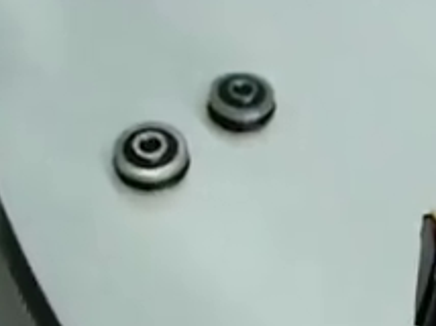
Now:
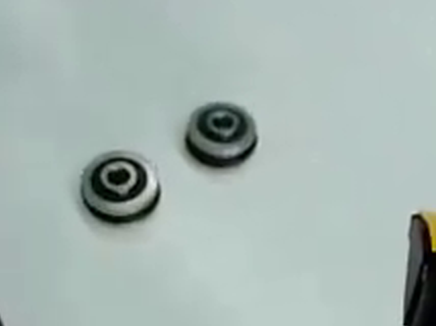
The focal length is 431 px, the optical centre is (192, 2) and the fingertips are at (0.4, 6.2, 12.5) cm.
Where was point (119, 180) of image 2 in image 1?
[150, 148]
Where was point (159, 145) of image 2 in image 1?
[183, 114]
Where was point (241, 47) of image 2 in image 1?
[248, 24]
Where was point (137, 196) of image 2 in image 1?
[168, 163]
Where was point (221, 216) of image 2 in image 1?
[245, 183]
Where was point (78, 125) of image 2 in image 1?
[100, 102]
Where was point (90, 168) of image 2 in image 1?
[121, 138]
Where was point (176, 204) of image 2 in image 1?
[203, 171]
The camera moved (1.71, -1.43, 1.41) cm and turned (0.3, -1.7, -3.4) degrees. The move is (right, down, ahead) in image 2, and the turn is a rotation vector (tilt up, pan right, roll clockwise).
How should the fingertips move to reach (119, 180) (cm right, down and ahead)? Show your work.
Match in image 1: (150, 148)
Lens distortion: too large to triangulate
Depth by eye ≈ 21.7 cm
Right of the camera ≈ -4.0 cm
Down from the camera ≈ 9.6 cm
From the fingertips = (right, down, depth) − fingertips = (-4.0, 9.6, 21.7) − (0.4, 6.2, 12.5) = (-4.4, 3.4, 9.2) cm
Between the fingers? no
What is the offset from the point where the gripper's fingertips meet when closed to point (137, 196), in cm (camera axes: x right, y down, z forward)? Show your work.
Match in image 1: (168, 163)
Lens distortion: too large to triangulate
Depth by eye ≈ 20.8 cm
Right of the camera ≈ -2.9 cm
Down from the camera ≈ 10.1 cm
From the fingertips = (right, down, depth) − fingertips = (-2.9, 10.1, 20.8) − (0.4, 6.2, 12.5) = (-3.3, 3.9, 8.3) cm
Between the fingers? no
